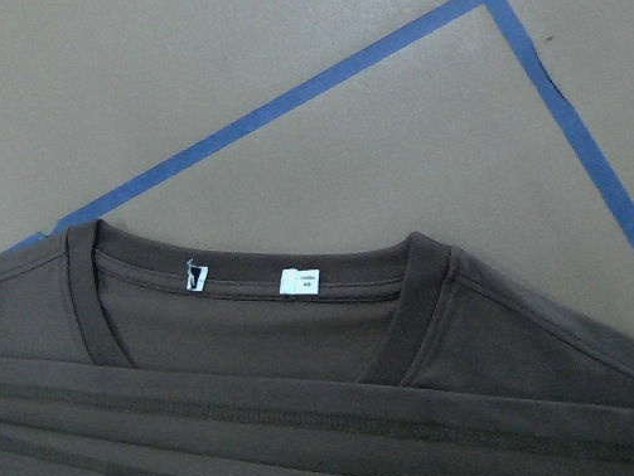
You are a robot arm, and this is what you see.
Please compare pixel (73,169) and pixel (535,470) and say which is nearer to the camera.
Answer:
Pixel (535,470).
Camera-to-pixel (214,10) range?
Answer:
12.7 in.
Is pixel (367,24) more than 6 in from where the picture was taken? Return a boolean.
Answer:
True
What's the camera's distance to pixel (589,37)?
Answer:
10.8 in.
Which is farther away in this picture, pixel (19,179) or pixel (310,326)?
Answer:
Pixel (19,179).
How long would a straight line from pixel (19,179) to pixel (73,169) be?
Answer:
1.4 in.
